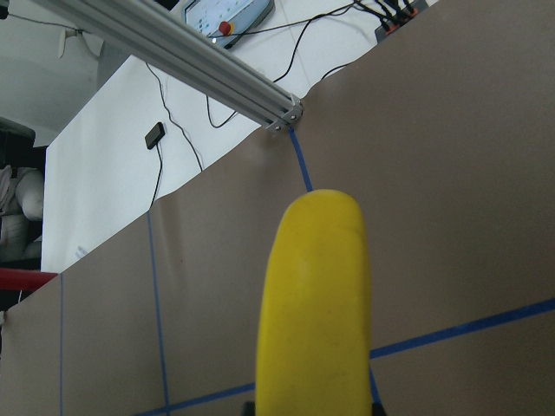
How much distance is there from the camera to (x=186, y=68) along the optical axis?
1.744 feet

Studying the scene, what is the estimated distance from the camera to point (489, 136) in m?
0.449

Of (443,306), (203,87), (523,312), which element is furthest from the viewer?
(203,87)

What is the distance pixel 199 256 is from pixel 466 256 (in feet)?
1.520

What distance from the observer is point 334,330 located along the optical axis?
0.420ft

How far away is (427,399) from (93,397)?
0.738 m

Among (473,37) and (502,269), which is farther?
(473,37)

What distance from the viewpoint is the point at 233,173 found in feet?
2.343

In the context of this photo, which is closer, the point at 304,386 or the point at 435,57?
the point at 304,386

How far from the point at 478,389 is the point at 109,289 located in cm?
76.8

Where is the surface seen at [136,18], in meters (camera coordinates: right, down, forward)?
(-0.167, -0.223, 0.472)

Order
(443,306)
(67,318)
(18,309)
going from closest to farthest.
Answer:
(443,306), (67,318), (18,309)

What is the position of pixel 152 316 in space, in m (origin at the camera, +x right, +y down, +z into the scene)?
(-0.250, 0.219, 0.796)

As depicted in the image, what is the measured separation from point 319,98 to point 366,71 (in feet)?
0.271

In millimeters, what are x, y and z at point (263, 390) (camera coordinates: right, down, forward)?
(-5, 59, 128)

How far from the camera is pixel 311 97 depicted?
634mm

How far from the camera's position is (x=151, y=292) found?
810 mm

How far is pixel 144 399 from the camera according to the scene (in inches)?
30.36

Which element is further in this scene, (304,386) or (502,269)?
(502,269)

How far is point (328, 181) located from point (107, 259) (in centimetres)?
60.9

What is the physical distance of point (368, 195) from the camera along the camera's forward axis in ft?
1.742

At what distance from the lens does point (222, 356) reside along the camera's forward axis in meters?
0.668

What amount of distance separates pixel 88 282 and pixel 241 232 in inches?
20.09
